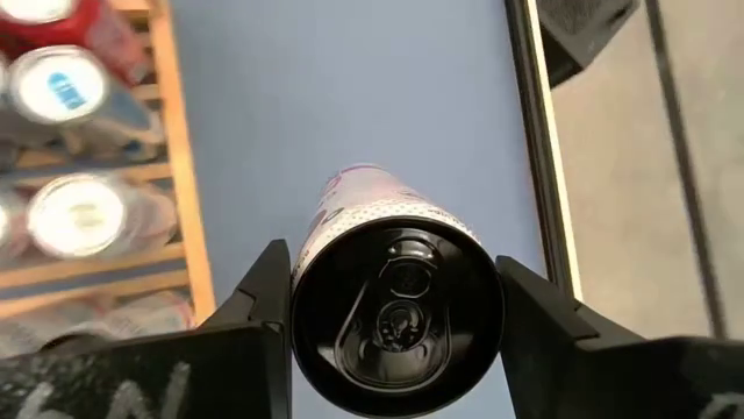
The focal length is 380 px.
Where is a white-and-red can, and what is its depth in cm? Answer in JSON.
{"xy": [84, 23], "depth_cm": 27.1}
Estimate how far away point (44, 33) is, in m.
0.26
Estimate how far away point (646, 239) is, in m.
1.55
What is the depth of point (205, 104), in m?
0.41
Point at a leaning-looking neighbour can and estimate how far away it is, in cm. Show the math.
Location: (65, 93)
Endpoints: (76, 135), (101, 65)
Span in pixels = √((101 - 76)² + (135 - 65)²) = 74 px
True span ≈ 5.2 cm
Distance from the camera = focal length × true span / span in pixels = 380 × 5.2 / 74 = 26.7 cm
